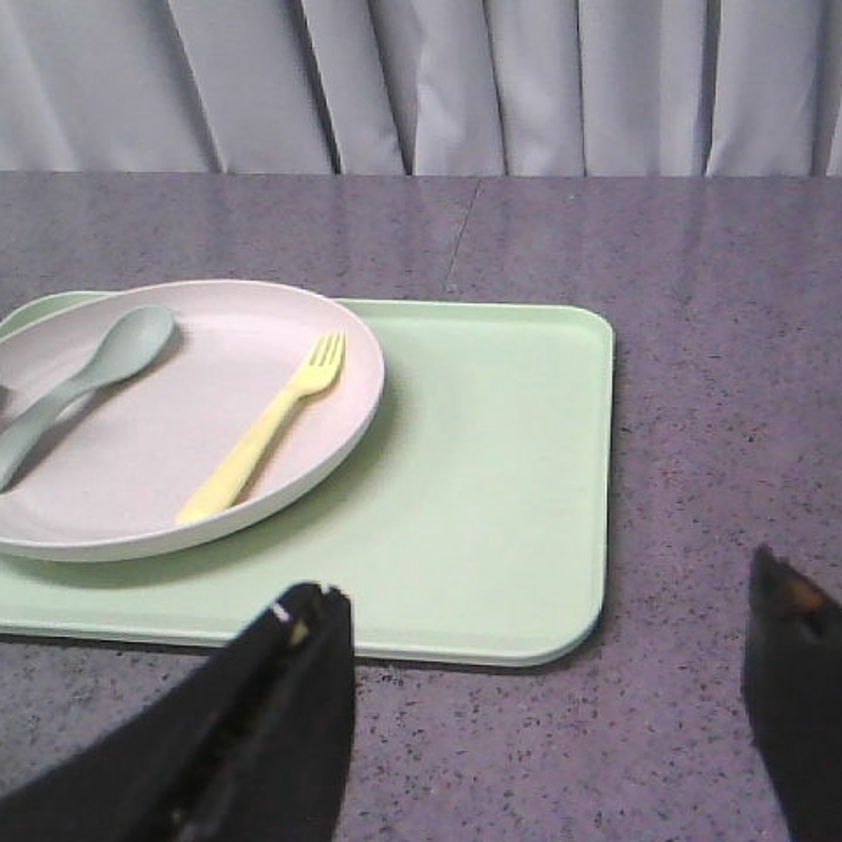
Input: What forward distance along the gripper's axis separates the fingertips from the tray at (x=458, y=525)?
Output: 25.4 centimetres
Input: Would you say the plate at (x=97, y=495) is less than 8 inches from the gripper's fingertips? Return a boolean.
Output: false
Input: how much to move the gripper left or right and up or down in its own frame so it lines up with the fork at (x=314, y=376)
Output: 12.5 centimetres left; 8.7 centimetres down
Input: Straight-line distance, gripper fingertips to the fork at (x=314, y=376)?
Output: 39.3 centimetres
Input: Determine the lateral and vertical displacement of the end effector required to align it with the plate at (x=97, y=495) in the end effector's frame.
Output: 21.0 centimetres left; 11.8 centimetres down
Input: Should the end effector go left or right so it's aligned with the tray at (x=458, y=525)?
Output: left
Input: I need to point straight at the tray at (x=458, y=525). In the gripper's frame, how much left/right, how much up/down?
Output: 3.6 centimetres left; 12.2 centimetres down
